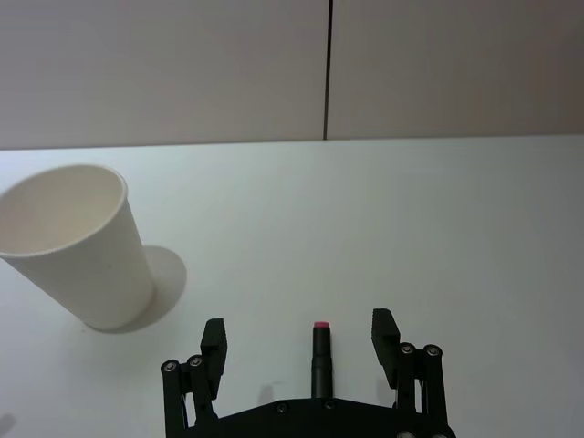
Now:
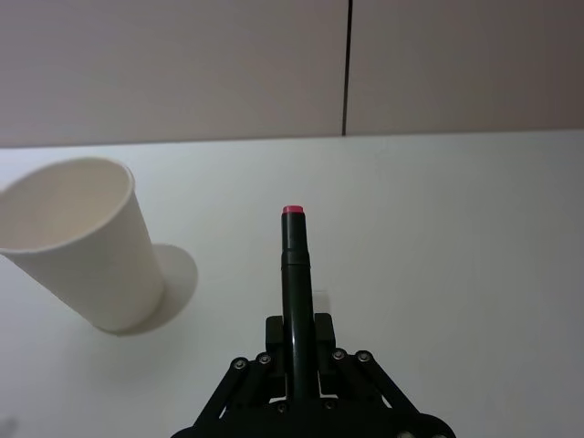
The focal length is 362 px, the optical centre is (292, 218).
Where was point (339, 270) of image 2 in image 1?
[321, 269]
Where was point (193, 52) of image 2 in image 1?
[180, 59]
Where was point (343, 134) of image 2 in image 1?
[324, 138]
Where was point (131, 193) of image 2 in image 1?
[124, 200]
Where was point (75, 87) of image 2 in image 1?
[62, 92]
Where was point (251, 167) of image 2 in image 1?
[236, 171]
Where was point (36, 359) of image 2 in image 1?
[31, 359]
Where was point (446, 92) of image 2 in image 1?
[422, 99]
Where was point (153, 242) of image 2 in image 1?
[144, 244]
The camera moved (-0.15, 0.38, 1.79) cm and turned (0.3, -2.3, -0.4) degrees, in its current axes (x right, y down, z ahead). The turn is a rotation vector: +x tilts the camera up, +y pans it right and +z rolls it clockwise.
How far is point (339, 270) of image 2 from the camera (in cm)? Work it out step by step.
In image 1: (321, 269)
Lens distortion: small
Without the rotation = (321, 269) rotated by (-0.3, 2.3, 0.4) degrees = (335, 271)
Shift in x = 335 - 339 = -4 px, too small to triangulate
Depth by eye ≈ 30.6 cm
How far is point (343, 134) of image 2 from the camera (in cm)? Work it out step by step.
In image 1: (324, 138)
Lens distortion: small
Without the rotation = (324, 138) rotated by (-0.3, 2.3, 0.4) degrees = (339, 140)
Shift in y = 140 - 134 = 6 px, too small to triangulate
Depth by eye ≈ 45.3 cm
